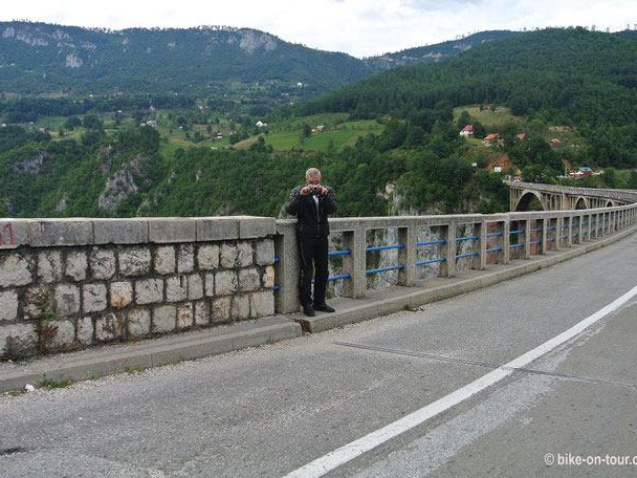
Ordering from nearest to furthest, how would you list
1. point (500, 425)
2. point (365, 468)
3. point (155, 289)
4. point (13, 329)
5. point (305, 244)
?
1. point (365, 468)
2. point (500, 425)
3. point (13, 329)
4. point (155, 289)
5. point (305, 244)

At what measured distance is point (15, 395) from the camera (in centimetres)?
448

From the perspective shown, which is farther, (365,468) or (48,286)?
(48,286)

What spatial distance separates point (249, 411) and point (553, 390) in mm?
2439

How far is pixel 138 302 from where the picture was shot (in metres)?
5.80

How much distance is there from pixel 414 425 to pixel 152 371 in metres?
2.58

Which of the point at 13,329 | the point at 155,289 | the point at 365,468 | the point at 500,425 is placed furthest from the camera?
the point at 155,289

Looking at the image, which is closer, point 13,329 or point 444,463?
point 444,463

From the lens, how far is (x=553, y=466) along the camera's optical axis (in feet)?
10.7

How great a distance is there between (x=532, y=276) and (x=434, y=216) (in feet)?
12.6

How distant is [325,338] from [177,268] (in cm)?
191

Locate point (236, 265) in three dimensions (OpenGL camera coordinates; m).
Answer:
(-0.95, -0.31, -6.59)

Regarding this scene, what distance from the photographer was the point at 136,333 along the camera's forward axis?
19.0 feet

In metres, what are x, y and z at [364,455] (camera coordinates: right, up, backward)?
(0.27, -1.28, -3.38)

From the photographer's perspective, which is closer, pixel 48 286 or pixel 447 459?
pixel 447 459

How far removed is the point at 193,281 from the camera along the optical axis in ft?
20.4

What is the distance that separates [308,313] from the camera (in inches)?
279

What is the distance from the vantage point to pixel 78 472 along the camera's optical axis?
10.4 feet

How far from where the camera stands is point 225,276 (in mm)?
6504

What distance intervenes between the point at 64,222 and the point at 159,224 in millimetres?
938

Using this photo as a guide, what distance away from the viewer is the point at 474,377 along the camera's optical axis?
4.97 meters

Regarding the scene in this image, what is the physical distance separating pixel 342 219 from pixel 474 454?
4.60m

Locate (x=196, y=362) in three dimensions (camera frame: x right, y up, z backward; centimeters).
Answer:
(-119, -120, -559)
